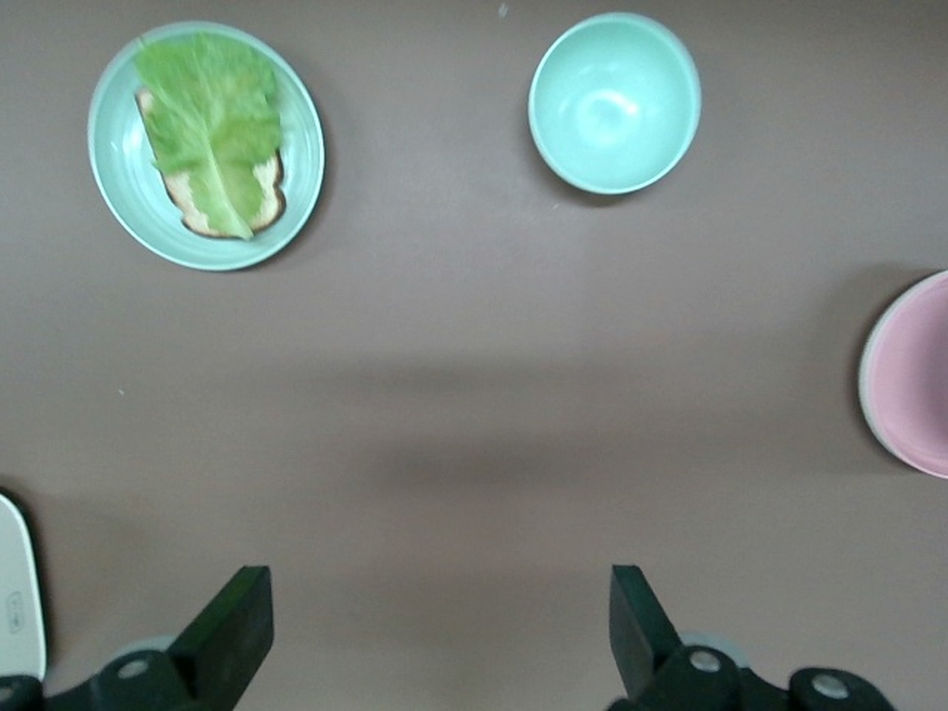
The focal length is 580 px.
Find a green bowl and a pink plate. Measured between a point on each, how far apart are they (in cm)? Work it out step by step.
Green bowl: pixel (613, 102), depth ≈ 49.0 cm
Pink plate: pixel (914, 376), depth ≈ 53.5 cm
Difference in the image plane ≈ 37.7 cm
Depth difference = 53.5 - 49.0 = 4.5 cm
Straight-line distance = √(difference in the image plane² + depth difference²) = √(37.7² + 4.5²) = 38.0 cm
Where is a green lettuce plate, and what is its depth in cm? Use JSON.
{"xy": [206, 144], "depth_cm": 47.8}
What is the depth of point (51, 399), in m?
0.548
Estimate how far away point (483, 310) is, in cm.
53.3
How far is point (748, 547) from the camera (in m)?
0.574
